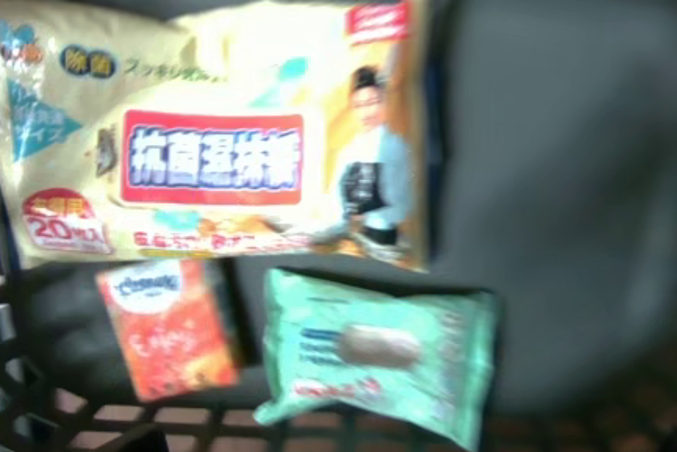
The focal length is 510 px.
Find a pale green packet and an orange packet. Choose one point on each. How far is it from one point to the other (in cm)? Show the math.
Pale green packet: pixel (371, 351), depth ≈ 25.8 cm
Orange packet: pixel (171, 319), depth ≈ 25.7 cm
Offset in the image plane ≈ 10.3 cm
Depth offset = 25.8 - 25.7 = 0.1 cm
Total distance = √(offset in the image plane² + depth offset²) = √(10.3² + 0.1²) = 10.3 cm
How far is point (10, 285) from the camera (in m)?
0.254
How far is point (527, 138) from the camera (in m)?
0.269
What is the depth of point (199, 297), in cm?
25.8
